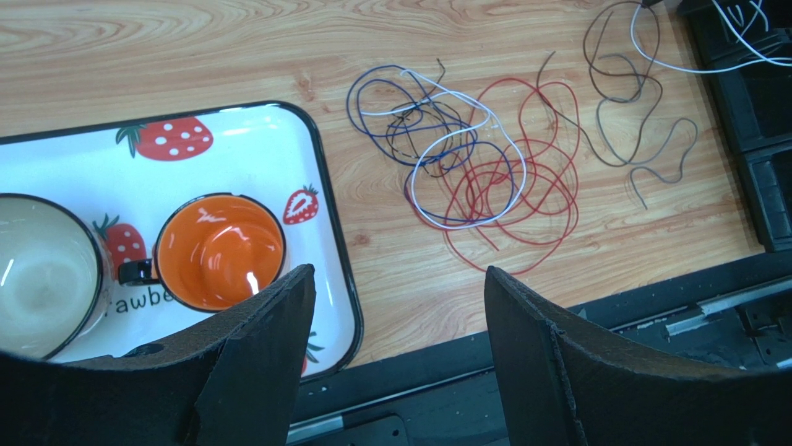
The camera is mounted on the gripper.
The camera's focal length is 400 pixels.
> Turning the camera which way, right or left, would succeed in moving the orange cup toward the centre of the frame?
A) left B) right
A) left
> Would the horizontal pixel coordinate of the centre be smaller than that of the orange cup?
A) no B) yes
A) no
